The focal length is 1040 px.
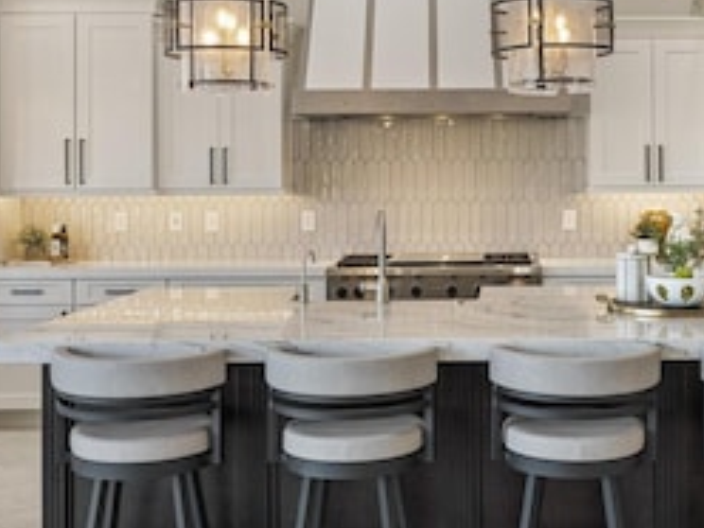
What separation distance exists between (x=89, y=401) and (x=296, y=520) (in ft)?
2.48

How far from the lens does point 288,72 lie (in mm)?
6482

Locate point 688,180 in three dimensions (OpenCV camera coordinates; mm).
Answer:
(2057, -508, 6120)

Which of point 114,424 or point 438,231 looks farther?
point 438,231

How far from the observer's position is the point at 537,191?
6.58 meters

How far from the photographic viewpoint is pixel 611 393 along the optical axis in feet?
10.3

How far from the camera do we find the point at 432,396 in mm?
3422

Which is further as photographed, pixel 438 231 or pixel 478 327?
pixel 438 231

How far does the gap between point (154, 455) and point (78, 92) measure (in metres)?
3.68

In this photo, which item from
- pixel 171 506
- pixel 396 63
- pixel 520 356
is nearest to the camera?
pixel 520 356

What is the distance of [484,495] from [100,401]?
1327 mm

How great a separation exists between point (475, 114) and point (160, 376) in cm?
333

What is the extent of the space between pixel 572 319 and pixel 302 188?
10.7 ft

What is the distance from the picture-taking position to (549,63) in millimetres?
3748

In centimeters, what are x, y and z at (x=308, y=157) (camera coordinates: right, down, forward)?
(-27, -70, 675)

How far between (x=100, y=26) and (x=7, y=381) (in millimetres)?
2163

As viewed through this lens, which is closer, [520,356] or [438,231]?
[520,356]

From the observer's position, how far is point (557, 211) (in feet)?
21.6

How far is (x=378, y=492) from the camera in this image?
335 cm

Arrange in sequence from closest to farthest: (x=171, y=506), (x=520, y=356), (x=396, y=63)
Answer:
(x=520, y=356), (x=171, y=506), (x=396, y=63)

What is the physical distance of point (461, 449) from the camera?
145 inches

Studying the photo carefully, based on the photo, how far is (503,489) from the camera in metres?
3.69

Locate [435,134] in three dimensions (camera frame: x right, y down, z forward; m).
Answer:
(0.55, -0.84, 6.62)
